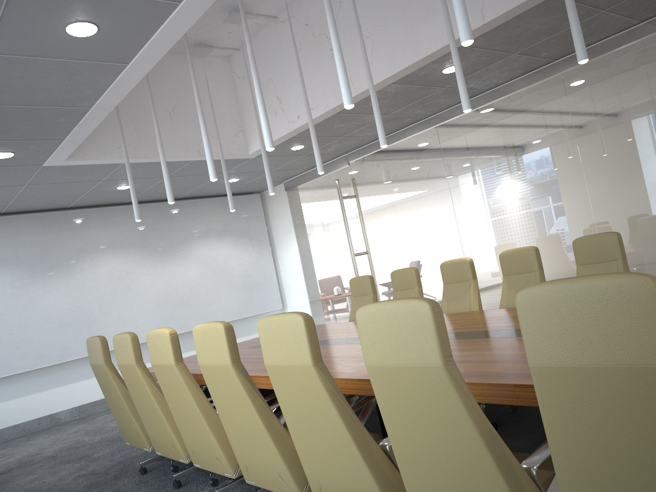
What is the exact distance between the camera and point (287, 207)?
11616 millimetres

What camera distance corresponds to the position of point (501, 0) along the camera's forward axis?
16.5 ft

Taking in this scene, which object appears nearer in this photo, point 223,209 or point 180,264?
point 180,264

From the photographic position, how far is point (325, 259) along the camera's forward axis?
1086 cm

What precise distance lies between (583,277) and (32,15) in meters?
3.55

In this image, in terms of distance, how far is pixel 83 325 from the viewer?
9482mm

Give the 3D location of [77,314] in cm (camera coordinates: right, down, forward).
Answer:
(-416, 115, 945)

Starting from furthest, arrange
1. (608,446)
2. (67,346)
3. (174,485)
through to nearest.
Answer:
(67,346) → (174,485) → (608,446)

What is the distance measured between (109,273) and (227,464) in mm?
6746

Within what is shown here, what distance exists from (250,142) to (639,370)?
7373 mm

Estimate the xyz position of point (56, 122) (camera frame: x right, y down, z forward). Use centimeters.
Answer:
(-263, -120, 549)

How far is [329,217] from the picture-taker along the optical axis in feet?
34.8

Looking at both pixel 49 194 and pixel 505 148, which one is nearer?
pixel 505 148

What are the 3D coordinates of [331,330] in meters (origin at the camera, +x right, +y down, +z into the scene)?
(0.04, 0.96, 6.45)

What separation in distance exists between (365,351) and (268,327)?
0.73 metres

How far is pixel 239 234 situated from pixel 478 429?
9848 mm

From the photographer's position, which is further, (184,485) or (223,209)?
(223,209)

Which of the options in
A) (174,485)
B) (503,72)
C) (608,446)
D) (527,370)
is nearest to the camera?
(608,446)

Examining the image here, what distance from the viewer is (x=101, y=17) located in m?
3.74

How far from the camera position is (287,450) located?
3378 mm

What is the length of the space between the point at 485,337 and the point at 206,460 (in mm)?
2242

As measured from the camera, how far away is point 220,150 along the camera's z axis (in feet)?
25.6

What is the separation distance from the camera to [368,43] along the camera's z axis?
6330 mm
